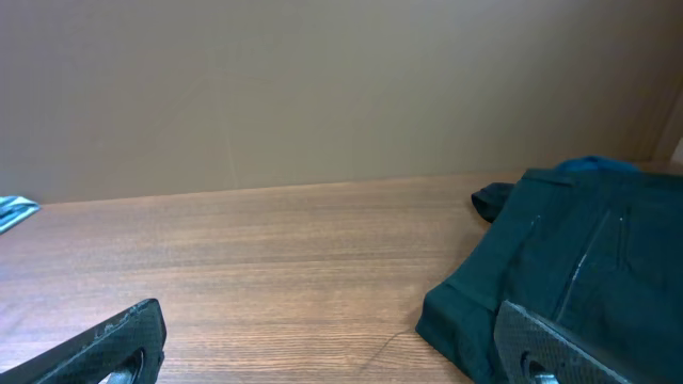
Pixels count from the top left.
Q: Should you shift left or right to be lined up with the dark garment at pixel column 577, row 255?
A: right
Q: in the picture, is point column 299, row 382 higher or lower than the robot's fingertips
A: lower
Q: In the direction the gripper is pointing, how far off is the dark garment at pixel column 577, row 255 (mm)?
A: around 162 millimeters
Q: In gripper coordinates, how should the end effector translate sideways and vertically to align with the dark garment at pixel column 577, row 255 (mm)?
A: right: 194 millimeters and down: 92 millimeters
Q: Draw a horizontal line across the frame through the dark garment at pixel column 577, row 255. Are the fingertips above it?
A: no
